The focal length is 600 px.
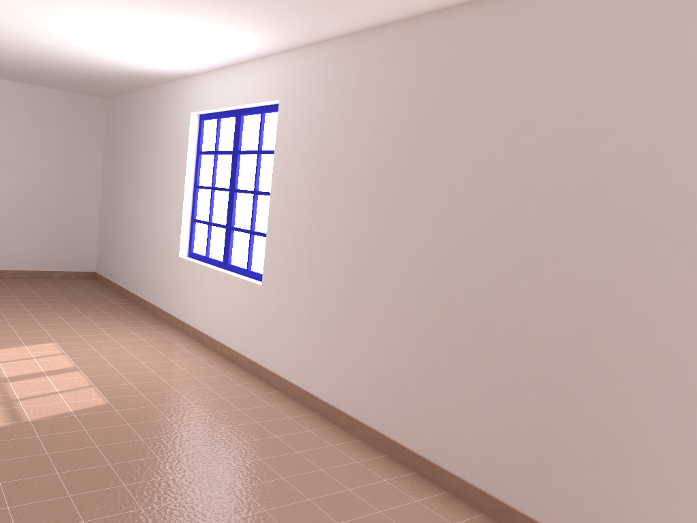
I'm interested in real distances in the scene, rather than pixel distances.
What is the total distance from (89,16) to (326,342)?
9.07 ft

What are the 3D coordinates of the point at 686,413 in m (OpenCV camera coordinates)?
(1.24, 0.56, 2.21)

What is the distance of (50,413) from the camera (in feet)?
11.7

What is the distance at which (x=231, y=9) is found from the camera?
3.66 metres

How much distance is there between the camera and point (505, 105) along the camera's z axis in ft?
9.51

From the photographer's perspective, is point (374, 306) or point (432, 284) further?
point (374, 306)

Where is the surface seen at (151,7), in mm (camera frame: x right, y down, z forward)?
(-1238, -1593, 3794)

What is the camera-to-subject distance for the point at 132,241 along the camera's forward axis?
7260mm

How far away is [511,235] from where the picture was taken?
9.35 feet

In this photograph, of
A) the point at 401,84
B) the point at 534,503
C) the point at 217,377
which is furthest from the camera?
the point at 217,377

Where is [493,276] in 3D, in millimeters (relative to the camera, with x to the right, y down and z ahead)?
(702, 74, 2928)

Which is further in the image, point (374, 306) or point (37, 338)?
point (37, 338)

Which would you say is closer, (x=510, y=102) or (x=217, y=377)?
(x=510, y=102)

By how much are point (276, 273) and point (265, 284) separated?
175 millimetres

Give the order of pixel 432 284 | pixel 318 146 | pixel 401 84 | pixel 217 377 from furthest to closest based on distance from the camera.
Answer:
pixel 217 377
pixel 318 146
pixel 401 84
pixel 432 284

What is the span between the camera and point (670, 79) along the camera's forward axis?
90.1 inches

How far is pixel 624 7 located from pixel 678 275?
1101mm

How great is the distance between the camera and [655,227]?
2316mm

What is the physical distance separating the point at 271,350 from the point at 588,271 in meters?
2.66

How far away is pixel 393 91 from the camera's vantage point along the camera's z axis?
355 centimetres

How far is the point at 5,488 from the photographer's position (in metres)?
2.67

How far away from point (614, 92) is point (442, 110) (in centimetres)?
97

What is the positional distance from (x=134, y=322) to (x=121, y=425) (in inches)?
109
